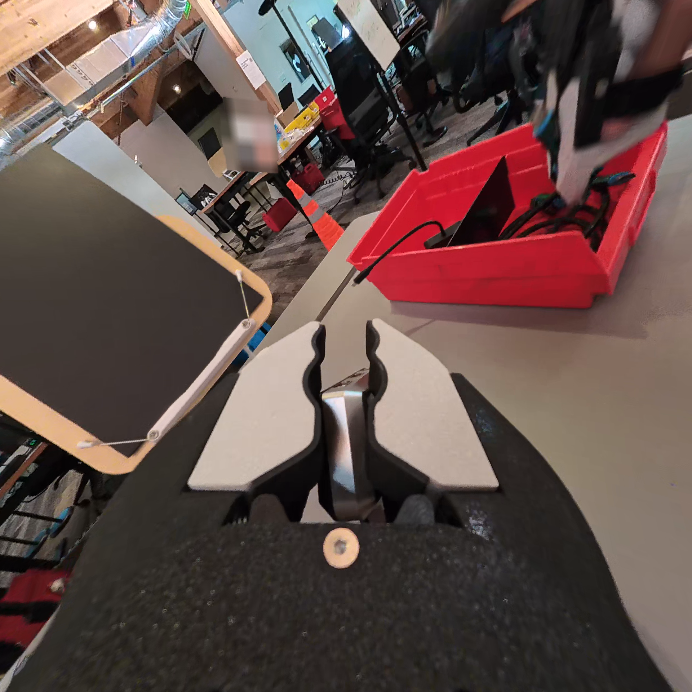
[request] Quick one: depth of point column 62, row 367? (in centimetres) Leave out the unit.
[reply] 38.6
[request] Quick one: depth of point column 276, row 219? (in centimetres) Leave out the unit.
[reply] 424.2
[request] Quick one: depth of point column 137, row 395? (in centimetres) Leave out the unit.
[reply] 39.6
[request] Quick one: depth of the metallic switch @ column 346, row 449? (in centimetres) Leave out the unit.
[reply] 8.5
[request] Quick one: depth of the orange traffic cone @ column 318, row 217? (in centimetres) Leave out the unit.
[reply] 194.5
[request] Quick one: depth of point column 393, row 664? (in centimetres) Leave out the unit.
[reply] 3.8
